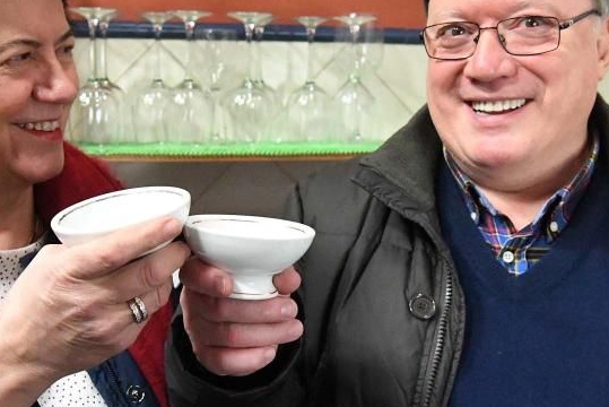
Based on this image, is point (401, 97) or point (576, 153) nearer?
point (576, 153)

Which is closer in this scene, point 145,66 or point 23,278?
point 23,278

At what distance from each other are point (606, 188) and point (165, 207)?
2.35 ft

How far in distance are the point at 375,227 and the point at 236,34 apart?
968mm

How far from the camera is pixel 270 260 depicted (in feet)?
2.66

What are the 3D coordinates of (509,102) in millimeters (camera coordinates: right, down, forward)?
(278, -138, 1119)

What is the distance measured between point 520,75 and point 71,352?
27.3 inches

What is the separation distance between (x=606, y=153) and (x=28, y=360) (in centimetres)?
86

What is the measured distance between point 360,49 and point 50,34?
3.40 ft

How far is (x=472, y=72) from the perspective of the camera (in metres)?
1.11

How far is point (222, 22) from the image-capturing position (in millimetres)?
2041

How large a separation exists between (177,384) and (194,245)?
10.9 inches

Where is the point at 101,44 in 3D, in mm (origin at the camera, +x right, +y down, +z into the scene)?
(-465, -363, 1847)

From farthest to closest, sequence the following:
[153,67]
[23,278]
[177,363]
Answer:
[153,67] → [177,363] → [23,278]

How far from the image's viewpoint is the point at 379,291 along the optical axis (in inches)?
43.0

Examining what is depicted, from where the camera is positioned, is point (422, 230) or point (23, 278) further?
point (422, 230)

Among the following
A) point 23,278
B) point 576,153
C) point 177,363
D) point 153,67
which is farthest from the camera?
point 153,67

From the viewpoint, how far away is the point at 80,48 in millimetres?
1889

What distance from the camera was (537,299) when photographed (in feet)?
3.58

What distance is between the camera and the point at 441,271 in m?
1.09

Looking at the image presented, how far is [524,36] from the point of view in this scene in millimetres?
1117

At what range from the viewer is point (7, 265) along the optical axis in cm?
112

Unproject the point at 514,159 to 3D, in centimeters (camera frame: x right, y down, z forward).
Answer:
(28, -6, 110)
